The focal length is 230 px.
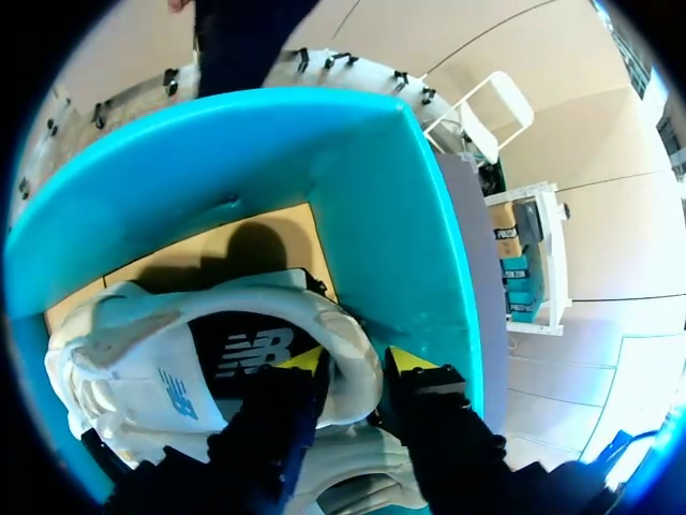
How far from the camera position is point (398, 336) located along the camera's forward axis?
0.14 metres

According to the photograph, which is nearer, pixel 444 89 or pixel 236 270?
pixel 236 270

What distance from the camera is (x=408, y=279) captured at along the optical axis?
11.2cm

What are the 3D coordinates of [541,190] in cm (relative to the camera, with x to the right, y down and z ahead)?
(88.8, -35.6, 78.0)

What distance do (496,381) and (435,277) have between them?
0.44 metres

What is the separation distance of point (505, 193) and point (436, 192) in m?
1.20

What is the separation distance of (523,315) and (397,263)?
139.6 centimetres

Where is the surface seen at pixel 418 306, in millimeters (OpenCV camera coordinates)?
(31, 21, 111)

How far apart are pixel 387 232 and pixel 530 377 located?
6.831ft

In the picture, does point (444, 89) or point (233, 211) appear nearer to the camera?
point (233, 211)

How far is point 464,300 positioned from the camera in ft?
0.28

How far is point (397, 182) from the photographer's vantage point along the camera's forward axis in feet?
0.31

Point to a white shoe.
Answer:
[183, 355]

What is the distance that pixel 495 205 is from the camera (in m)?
1.01

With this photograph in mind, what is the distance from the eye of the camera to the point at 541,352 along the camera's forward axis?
123.0 centimetres

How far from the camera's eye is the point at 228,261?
0.526 ft

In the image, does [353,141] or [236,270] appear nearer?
[353,141]

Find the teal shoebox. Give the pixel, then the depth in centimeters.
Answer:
[354,182], 12.3 centimeters

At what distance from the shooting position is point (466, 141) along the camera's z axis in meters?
1.64
